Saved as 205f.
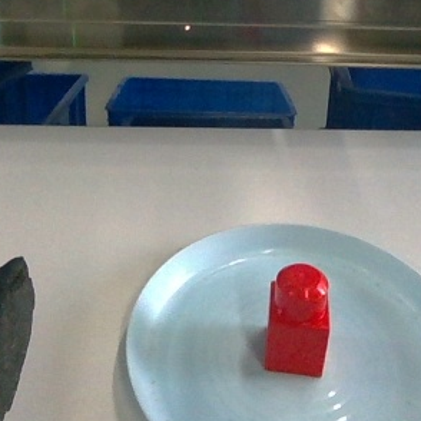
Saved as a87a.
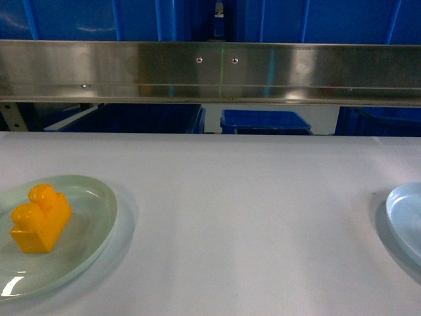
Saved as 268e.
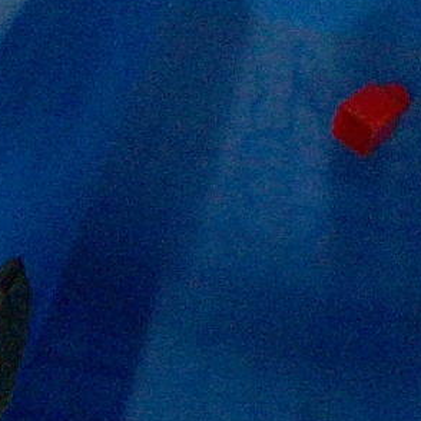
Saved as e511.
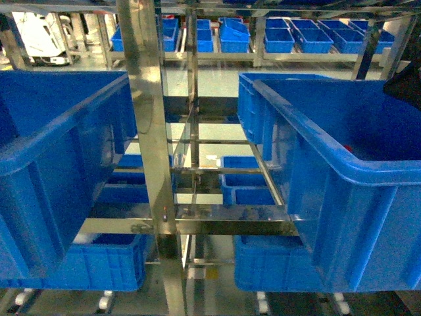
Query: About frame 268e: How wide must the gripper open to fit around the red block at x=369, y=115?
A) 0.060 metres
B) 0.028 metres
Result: A)
